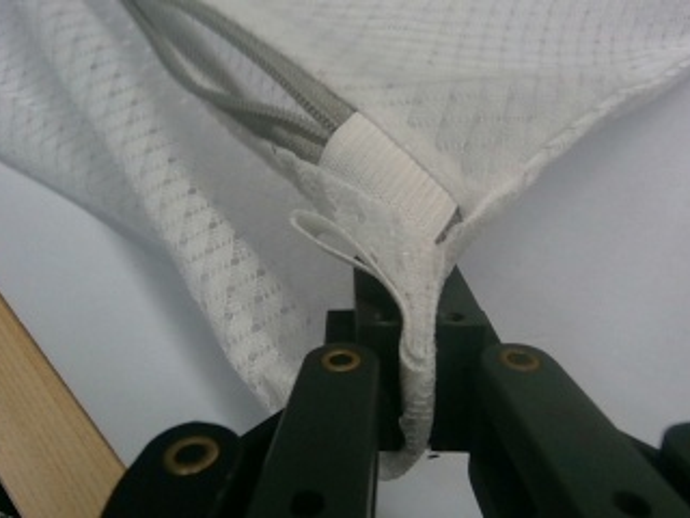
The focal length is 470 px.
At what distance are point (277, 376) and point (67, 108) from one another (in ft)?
0.439

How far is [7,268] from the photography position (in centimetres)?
16.2

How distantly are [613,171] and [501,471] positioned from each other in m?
0.144

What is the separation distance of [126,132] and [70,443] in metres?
0.102

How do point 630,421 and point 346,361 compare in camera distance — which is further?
point 630,421

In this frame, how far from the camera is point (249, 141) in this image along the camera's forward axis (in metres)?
0.167

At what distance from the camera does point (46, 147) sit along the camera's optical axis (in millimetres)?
173

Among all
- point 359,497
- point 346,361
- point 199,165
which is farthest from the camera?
point 199,165

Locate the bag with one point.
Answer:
(507, 89)

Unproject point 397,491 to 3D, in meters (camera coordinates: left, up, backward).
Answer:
(-0.015, -0.066, -0.132)

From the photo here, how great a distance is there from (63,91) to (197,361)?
11.8cm

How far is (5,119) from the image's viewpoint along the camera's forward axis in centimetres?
17.8

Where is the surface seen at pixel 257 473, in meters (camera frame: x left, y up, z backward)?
(0.011, -0.028, -0.061)

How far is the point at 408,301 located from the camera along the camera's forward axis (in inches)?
3.24

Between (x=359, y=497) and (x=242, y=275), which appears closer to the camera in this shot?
(x=359, y=497)

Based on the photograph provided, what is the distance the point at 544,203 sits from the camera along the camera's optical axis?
0.164 metres

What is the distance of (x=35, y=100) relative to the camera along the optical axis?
18.0cm

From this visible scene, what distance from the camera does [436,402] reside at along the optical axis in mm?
76
